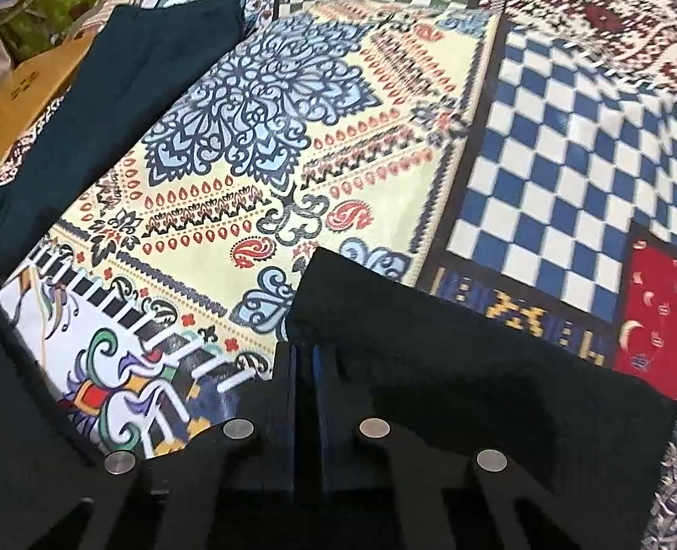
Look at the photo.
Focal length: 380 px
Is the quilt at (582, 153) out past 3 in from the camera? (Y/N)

Y

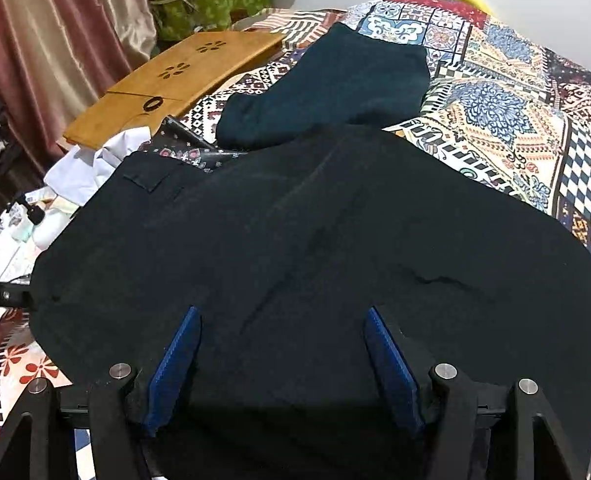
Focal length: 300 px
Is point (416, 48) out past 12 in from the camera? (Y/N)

Y

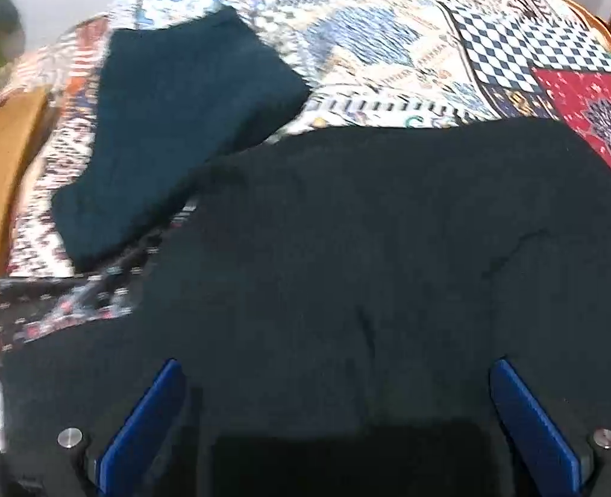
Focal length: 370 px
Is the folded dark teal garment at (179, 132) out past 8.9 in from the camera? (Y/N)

Y

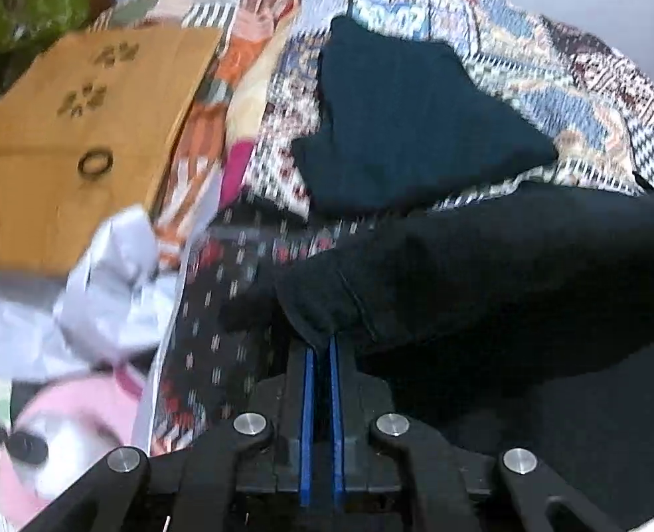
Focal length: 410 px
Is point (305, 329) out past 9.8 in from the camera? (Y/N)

N

